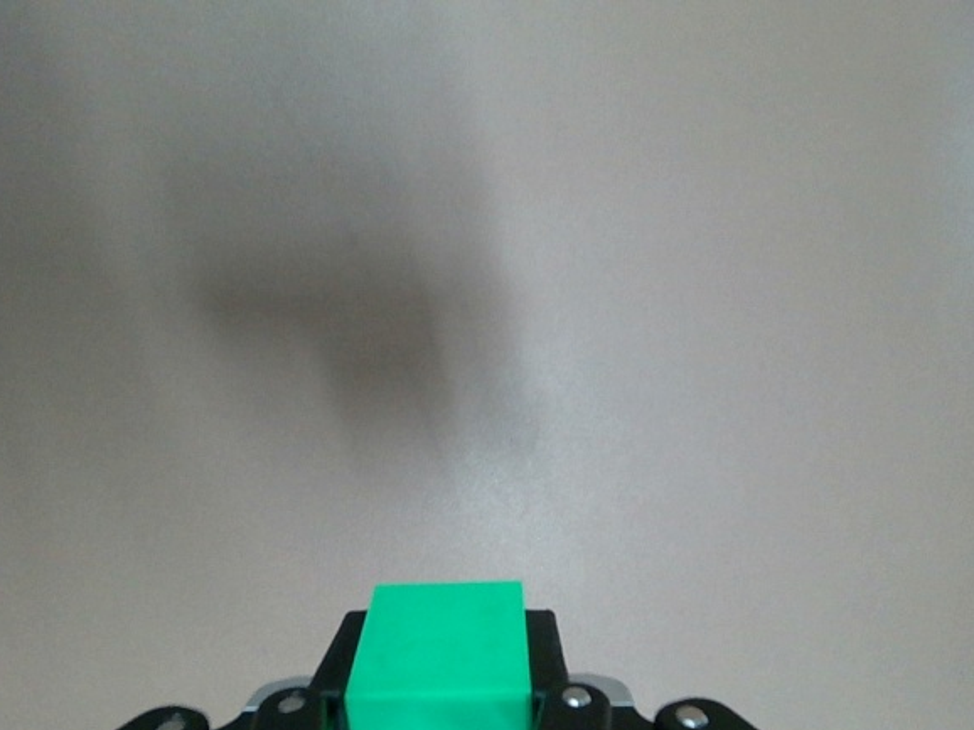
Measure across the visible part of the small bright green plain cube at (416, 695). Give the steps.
Actual size ≈ 3.3 cm
Edge pixels: (346, 695), (531, 695)
Size in the image = 531 − 346 = 185 px
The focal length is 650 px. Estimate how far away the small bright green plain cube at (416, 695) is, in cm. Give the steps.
Distance = focal length × actual size ÷ size in the image = 650 × 3.3 ÷ 185 = 11.6 cm
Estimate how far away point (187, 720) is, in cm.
11.0
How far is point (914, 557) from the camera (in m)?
0.315
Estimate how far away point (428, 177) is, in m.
0.276
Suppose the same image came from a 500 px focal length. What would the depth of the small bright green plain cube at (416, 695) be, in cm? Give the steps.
Distance = focal length × actual size ÷ size in the image = 500 × 3.3 ÷ 185 = 8.9 cm
